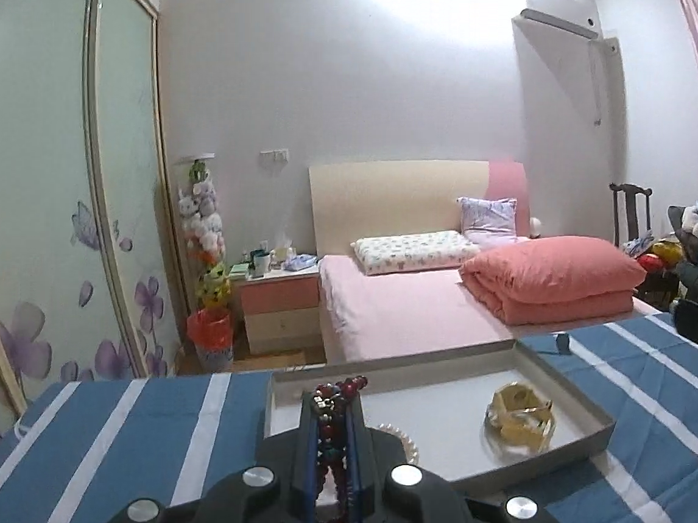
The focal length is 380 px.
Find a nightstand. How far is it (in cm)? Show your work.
Location: (279, 304)
Opposite edges: (276, 270), (287, 349)
Size in the image = √((287 − 276)² + (349 − 270)²) = 80 px
True size ≈ 46.2 cm
Depth = focal length × true size ÷ size in the image = 380 × 46.2 ÷ 80 = 219.4 cm
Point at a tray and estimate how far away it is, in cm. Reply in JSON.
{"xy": [432, 394], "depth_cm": 42.0}
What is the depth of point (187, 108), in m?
1.93
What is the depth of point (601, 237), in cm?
248.8
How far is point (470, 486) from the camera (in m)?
0.26
